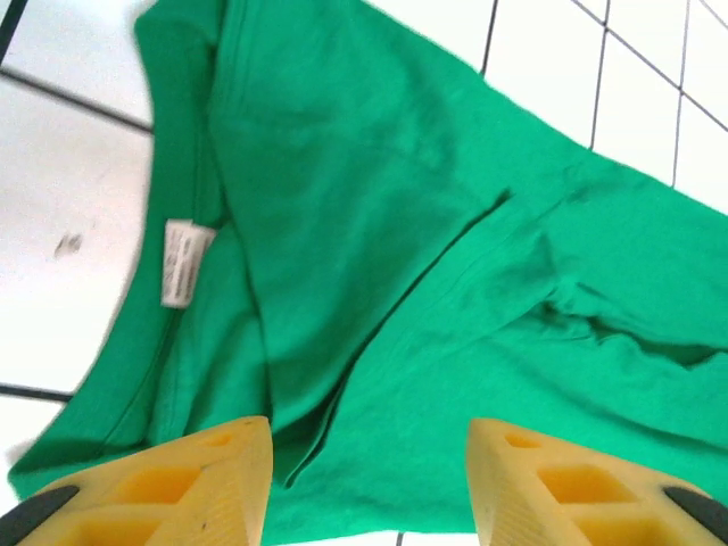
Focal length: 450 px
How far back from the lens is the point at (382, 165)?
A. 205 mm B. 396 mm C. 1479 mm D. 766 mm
A. 205 mm
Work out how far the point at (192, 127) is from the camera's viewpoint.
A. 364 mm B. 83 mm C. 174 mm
C. 174 mm
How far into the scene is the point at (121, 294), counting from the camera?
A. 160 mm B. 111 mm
A. 160 mm
